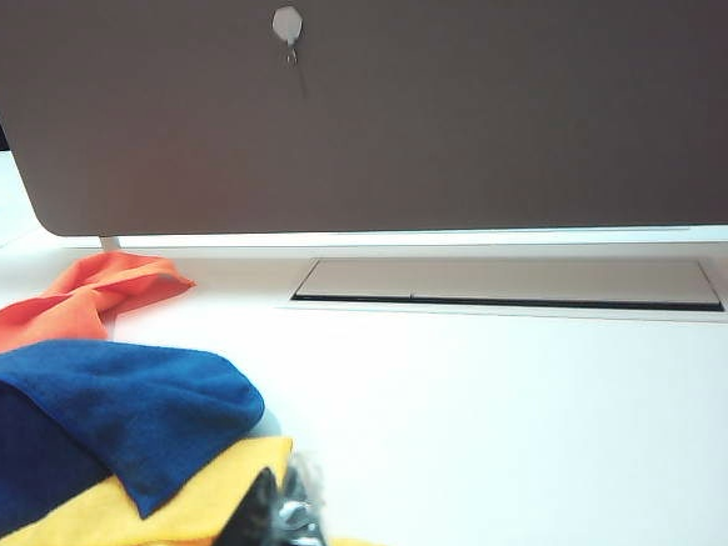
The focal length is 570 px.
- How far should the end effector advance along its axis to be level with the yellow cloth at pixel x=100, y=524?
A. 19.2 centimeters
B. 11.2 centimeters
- B.
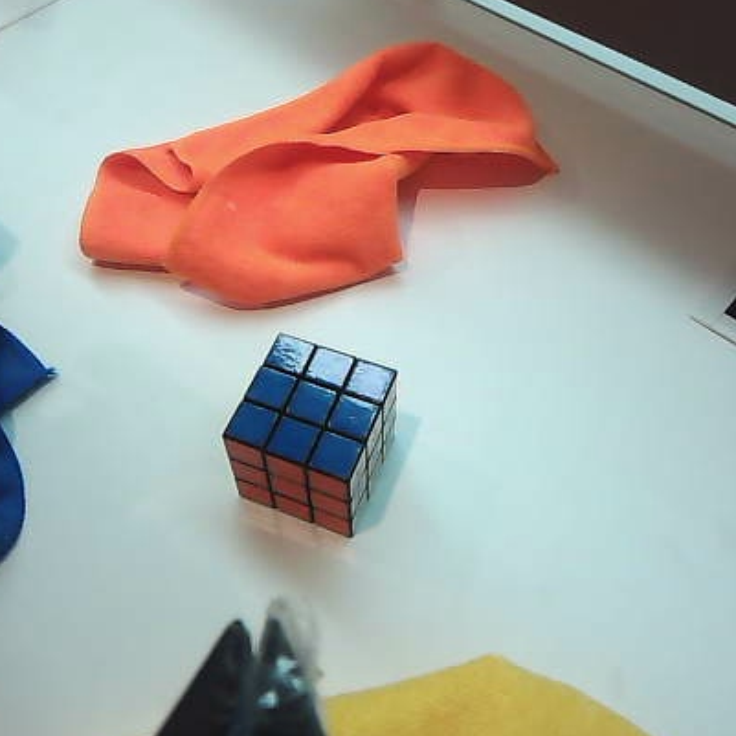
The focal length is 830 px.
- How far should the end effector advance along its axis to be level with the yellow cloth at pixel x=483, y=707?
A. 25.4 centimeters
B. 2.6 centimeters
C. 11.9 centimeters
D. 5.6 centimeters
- C.
